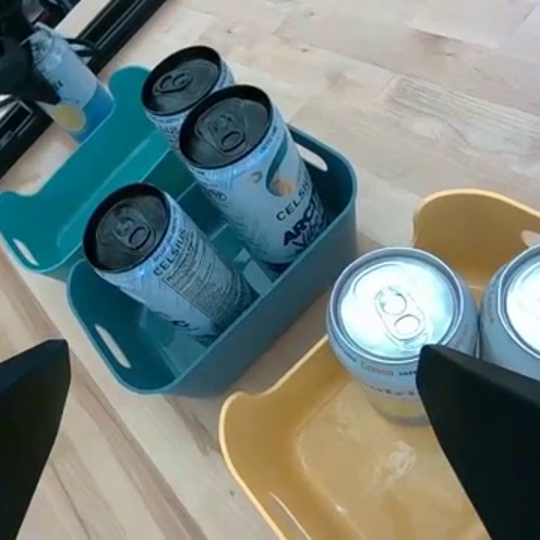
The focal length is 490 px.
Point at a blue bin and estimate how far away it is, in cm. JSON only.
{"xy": [159, 362], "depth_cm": 39.0}
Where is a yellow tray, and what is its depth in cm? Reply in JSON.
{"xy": [342, 474], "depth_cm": 30.1}
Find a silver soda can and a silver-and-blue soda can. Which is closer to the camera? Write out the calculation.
Silver soda can: at (402, 308), depth: about 21.0 cm
Silver-and-blue soda can: at (236, 144), depth: about 25.0 cm
Comparison: 21.0 < 25.0
Closer to the camera: silver soda can
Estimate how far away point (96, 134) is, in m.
0.50
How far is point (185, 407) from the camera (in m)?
0.37
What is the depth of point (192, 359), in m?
0.39
